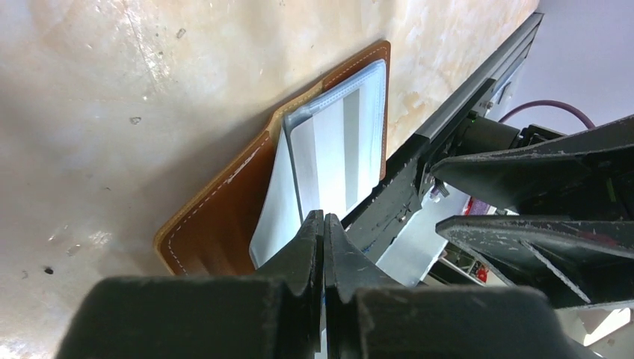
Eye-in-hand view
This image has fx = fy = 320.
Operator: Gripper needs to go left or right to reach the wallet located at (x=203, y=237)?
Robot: left
